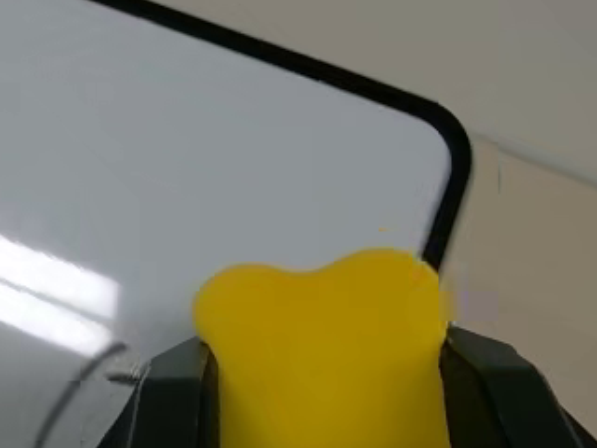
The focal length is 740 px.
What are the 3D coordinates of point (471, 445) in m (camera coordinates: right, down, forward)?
(0.020, 0.025, 0.083)

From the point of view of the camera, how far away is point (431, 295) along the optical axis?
101 mm

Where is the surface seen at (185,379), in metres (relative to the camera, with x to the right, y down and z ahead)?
(-0.013, 0.018, 0.083)

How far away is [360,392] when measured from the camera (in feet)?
0.305

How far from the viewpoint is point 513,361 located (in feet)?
0.289

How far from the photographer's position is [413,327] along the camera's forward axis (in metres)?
0.098

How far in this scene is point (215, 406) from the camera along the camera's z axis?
8.8 centimetres

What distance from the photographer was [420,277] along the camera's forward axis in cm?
10.2

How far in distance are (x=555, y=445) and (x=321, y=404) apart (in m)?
0.030

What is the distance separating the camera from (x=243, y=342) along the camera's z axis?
95 mm

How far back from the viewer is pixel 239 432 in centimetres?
9.0

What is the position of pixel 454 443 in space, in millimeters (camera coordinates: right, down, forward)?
(19, 27, 89)

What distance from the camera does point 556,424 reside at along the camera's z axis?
2.93 inches
